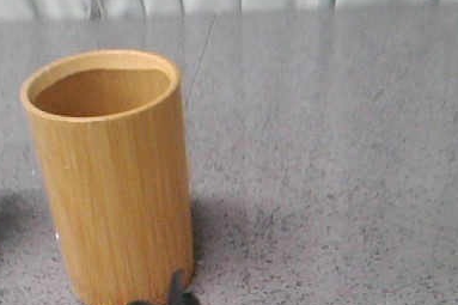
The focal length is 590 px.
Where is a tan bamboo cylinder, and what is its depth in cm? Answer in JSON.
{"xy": [104, 174], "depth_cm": 28.5}
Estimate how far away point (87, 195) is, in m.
0.294
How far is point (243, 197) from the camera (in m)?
0.422
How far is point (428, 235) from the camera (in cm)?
36.9
